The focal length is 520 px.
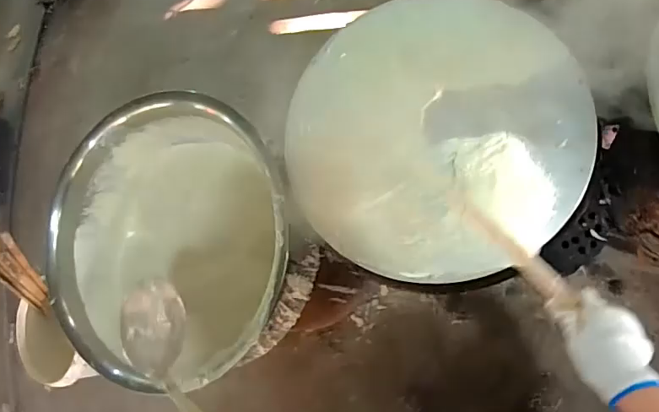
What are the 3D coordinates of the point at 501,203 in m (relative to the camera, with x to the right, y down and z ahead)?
(0.186, -0.006, 0.546)

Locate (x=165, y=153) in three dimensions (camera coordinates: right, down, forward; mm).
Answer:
(-319, -113, 980)

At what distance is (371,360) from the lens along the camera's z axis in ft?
4.36

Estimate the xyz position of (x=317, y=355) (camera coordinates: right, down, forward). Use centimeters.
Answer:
(-3.6, 40.7, 138.4)

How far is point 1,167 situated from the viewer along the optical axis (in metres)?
1.90

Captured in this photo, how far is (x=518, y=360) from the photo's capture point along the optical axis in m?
1.24

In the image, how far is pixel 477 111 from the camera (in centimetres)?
60.8

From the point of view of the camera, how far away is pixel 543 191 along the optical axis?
565 millimetres

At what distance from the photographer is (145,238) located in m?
0.98

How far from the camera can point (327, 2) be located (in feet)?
5.43

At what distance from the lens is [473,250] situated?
1.880 ft

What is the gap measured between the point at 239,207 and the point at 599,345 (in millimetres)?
594

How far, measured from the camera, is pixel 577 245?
2.479ft
